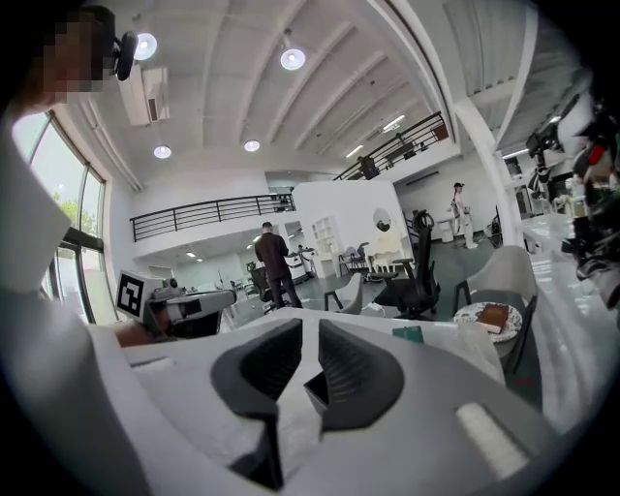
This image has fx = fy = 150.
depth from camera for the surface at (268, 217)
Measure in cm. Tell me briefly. In camera coordinates, the surface at (268, 217) has a depth of 552.7 centimeters.
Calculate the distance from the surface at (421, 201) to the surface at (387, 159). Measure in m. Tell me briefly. distance from the surface at (421, 201) to the surface at (387, 159) is roughly 1.891 meters
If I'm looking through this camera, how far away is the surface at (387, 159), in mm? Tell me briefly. The surface at (387, 159) has a depth from the camera of 4412 millimeters.
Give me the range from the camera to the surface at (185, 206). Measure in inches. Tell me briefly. The estimated depth of the surface at (185, 206) from the camera is 157.6 inches.
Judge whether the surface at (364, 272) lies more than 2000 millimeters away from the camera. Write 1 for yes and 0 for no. 1
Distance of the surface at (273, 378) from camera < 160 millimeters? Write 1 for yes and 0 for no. 1
